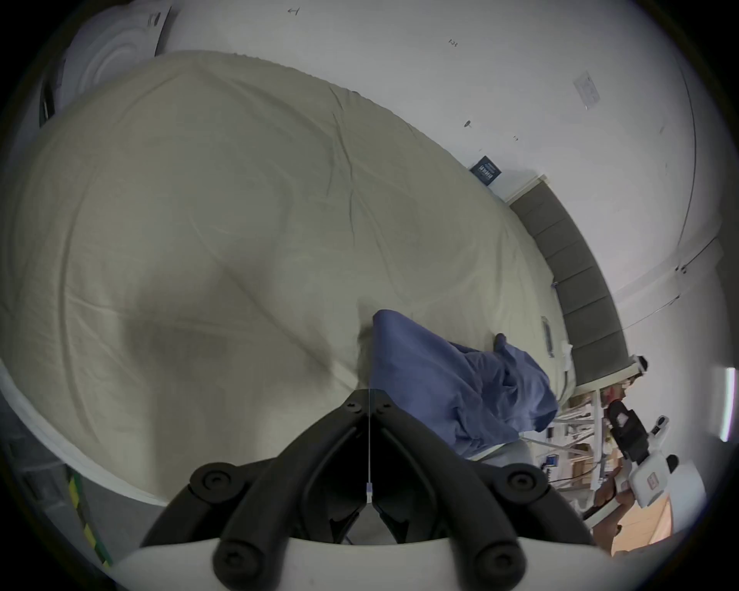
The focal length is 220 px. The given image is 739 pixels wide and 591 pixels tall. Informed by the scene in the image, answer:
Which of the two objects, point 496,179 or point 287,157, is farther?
point 496,179

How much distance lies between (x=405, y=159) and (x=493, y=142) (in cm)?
90.5

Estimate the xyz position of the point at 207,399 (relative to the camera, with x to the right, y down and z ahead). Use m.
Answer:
(-0.103, 0.065, 0.104)

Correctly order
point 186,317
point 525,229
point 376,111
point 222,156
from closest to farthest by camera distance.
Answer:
point 186,317 → point 222,156 → point 376,111 → point 525,229

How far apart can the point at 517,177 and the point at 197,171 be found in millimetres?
1543

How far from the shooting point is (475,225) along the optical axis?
0.50 m

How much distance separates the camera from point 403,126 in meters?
0.63

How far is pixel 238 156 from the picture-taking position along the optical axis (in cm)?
18.8

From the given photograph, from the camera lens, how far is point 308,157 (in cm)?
25.0

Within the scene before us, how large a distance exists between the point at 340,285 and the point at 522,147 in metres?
1.40

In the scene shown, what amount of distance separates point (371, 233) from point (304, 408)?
198 mm

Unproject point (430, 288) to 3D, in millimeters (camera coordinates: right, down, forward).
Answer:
(79, -10, 276)

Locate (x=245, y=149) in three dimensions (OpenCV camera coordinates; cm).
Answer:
(-15.0, -17.7, 19.6)

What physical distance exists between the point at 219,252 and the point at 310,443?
6.10 inches

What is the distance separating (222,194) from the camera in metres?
0.16

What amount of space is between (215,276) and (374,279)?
0.15m

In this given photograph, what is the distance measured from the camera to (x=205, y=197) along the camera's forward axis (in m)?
0.15

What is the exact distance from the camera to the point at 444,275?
30.9cm

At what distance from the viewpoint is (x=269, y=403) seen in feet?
0.41

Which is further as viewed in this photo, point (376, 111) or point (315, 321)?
point (376, 111)

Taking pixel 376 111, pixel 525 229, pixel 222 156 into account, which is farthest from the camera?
pixel 525 229

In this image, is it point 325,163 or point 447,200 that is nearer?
point 325,163

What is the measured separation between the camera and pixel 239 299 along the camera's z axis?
143 mm
